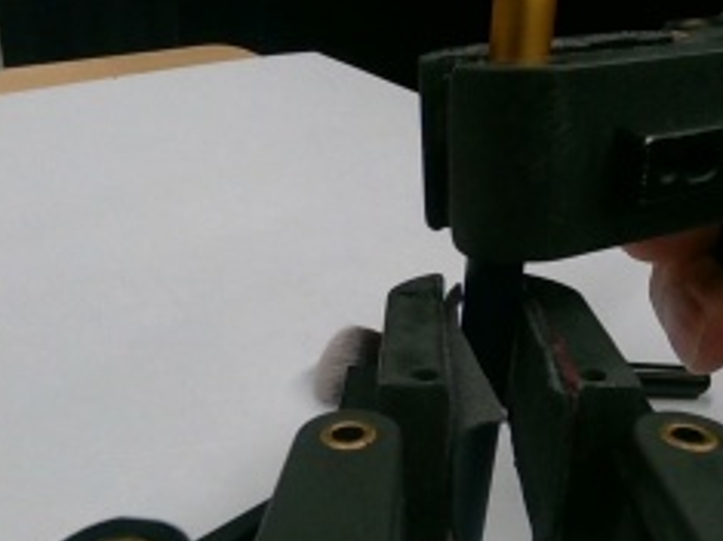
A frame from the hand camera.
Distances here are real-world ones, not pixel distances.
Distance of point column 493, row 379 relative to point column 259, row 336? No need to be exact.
17cm
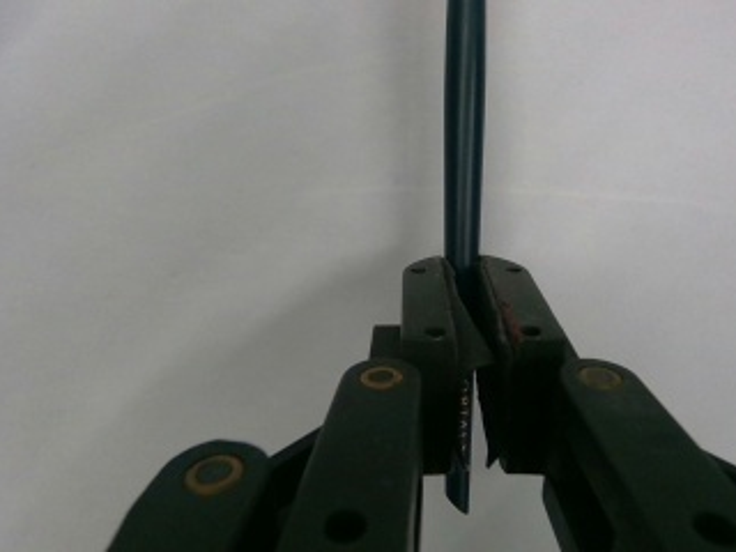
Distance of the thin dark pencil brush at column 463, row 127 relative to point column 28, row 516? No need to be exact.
13cm
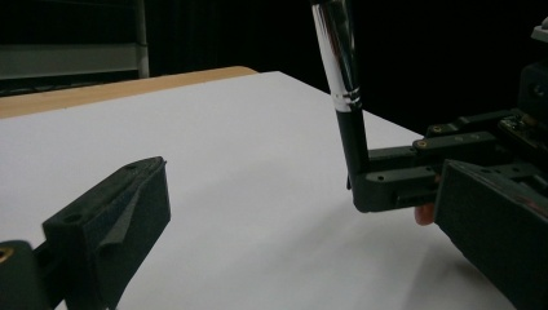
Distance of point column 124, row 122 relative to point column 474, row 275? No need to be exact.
38cm
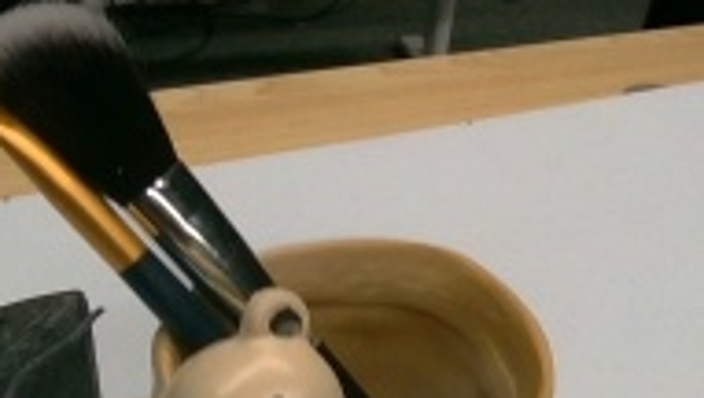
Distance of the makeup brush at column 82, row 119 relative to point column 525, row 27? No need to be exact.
220cm
